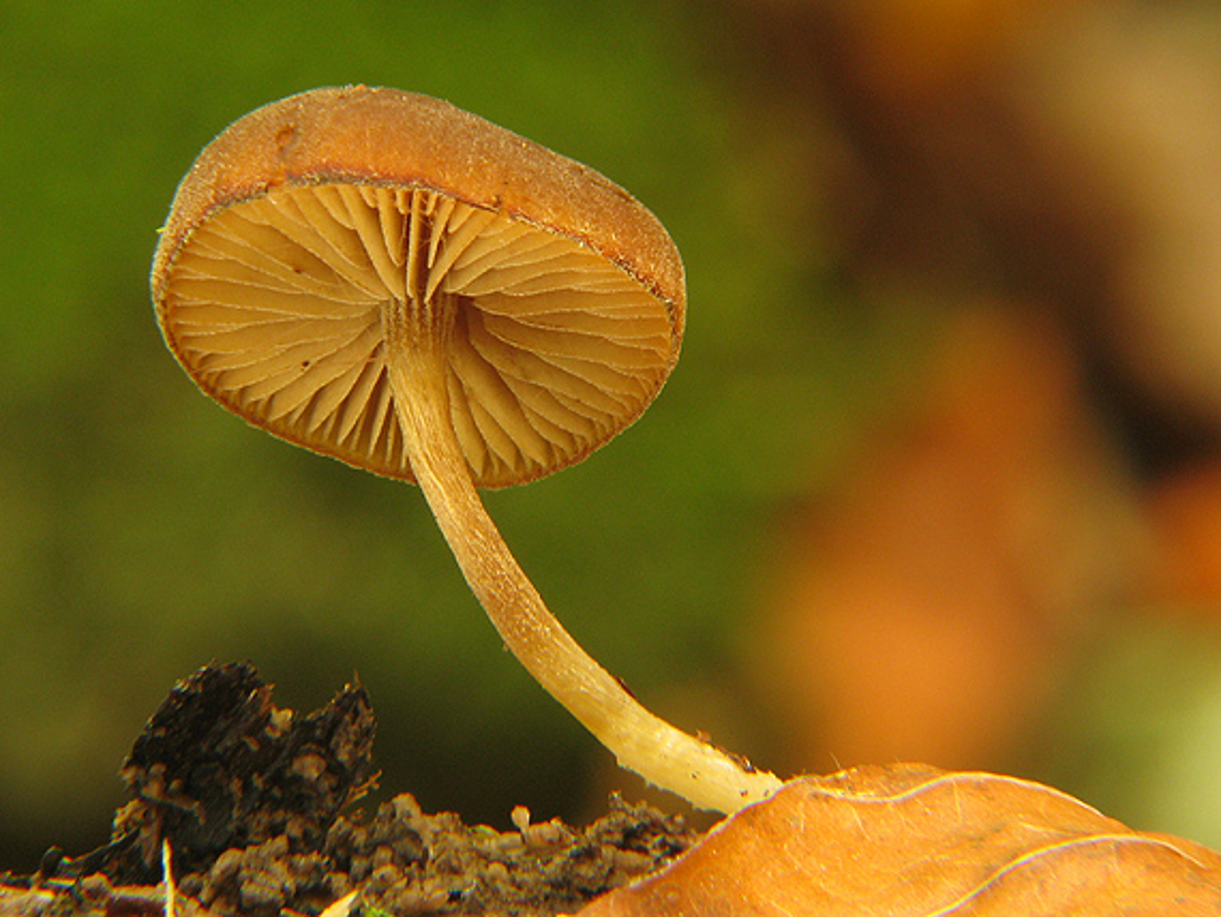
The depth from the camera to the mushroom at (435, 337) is 6.0 cm.
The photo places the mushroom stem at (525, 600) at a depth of 5.8 cm.
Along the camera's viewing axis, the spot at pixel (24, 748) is 7.1 cm out.
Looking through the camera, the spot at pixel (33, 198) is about 7.4 cm away.
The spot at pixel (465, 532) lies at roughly 5.8 cm from the camera.
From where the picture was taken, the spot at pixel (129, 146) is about 7.4 cm away.
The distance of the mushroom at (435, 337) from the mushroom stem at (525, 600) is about 1.4 cm.
